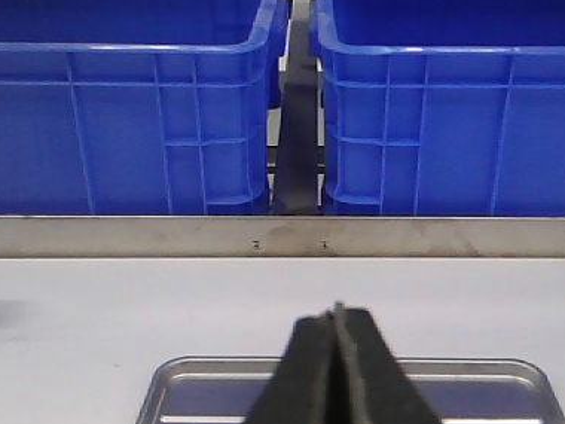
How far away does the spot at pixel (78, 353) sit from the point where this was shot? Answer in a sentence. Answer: It's roughly 49.3 centimetres from the lens.
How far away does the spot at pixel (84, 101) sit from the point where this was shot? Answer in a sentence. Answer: It's roughly 56.3 centimetres from the lens.
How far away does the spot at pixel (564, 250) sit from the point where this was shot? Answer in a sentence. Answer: It's roughly 60.0 centimetres from the lens.
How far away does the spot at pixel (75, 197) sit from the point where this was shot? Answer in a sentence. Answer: It's roughly 61.0 centimetres from the lens.
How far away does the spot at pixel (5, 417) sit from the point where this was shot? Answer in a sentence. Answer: It's roughly 43.7 centimetres from the lens.
